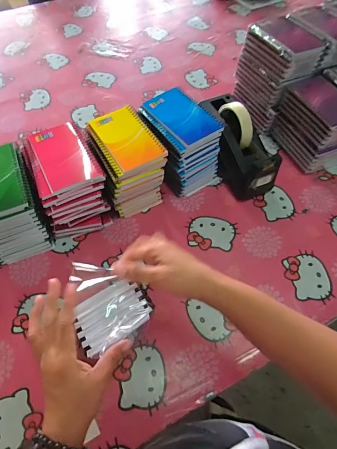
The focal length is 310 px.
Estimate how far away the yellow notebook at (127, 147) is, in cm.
52.0
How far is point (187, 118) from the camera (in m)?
0.54
